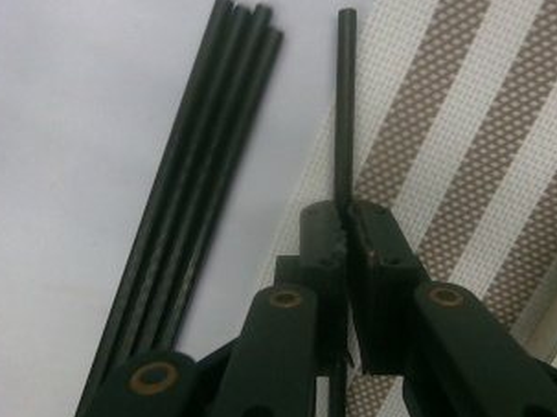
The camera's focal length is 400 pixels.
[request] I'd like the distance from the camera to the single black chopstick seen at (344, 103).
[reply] 10 cm
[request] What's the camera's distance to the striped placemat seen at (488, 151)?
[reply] 10 cm
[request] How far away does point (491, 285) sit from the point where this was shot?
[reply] 10 cm
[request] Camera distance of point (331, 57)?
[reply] 10 cm
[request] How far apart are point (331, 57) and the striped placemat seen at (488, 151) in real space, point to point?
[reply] 5 cm
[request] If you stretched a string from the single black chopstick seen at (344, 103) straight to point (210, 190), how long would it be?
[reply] 4 cm
